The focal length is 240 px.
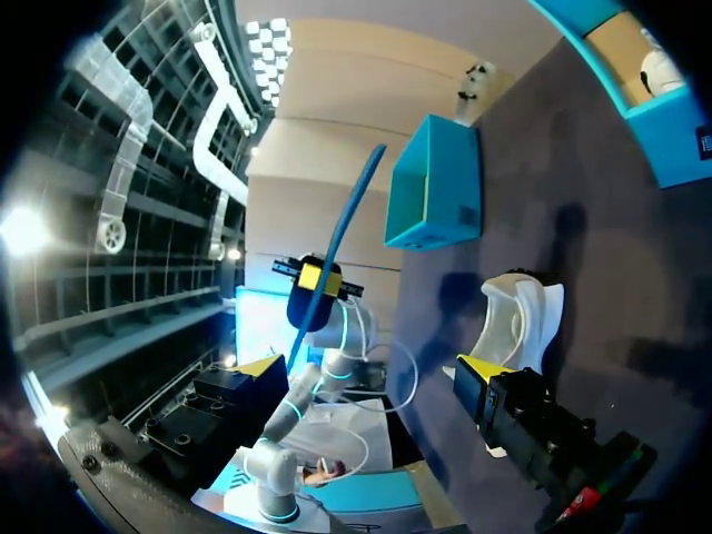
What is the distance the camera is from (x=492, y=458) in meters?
0.292

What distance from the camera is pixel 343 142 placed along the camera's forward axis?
1830mm

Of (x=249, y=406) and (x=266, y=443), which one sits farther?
(x=266, y=443)

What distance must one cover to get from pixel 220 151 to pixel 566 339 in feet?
22.651

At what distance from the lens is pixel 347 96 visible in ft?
5.708

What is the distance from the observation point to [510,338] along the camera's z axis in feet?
1.024

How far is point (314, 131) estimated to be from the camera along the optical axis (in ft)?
5.906

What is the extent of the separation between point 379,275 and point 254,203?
128.0 centimetres

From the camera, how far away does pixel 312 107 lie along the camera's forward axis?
1.757 m

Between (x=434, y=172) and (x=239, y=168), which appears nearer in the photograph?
(x=434, y=172)

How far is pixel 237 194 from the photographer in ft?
17.013

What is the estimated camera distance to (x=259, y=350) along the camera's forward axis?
5.705 feet

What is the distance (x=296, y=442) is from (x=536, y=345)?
955mm

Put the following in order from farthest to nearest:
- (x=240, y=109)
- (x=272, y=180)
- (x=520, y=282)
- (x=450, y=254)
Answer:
(x=240, y=109)
(x=272, y=180)
(x=450, y=254)
(x=520, y=282)

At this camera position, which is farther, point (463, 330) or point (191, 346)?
point (191, 346)

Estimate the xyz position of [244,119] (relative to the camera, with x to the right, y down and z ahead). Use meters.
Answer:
(-3.366, -4.070, 4.516)

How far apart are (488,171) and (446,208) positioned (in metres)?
0.147

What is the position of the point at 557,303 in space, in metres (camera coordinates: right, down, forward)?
(0.259, 0.041, 0.249)

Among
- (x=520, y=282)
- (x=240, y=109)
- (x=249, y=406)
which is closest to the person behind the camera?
(x=249, y=406)

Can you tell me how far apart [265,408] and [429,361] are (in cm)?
64.7

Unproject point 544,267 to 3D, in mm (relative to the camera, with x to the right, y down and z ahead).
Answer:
(270, -10, 295)

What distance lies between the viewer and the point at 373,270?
213.2 cm

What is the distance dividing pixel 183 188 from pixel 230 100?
93.20 inches
